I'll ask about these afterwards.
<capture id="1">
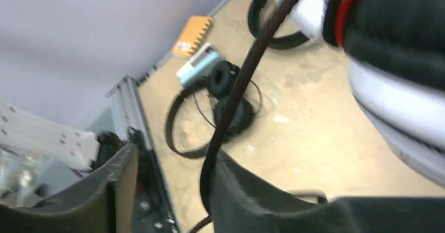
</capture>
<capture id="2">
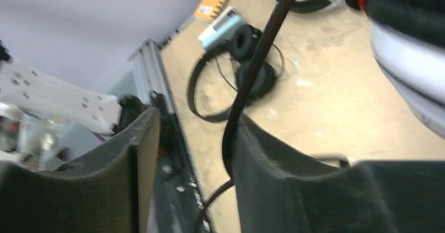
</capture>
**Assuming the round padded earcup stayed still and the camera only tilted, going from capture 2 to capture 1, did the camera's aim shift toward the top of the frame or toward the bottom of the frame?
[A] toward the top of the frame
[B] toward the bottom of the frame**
A

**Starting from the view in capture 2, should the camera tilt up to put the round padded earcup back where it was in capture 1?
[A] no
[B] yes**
B

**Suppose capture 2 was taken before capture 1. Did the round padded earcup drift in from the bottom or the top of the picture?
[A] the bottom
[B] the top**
B

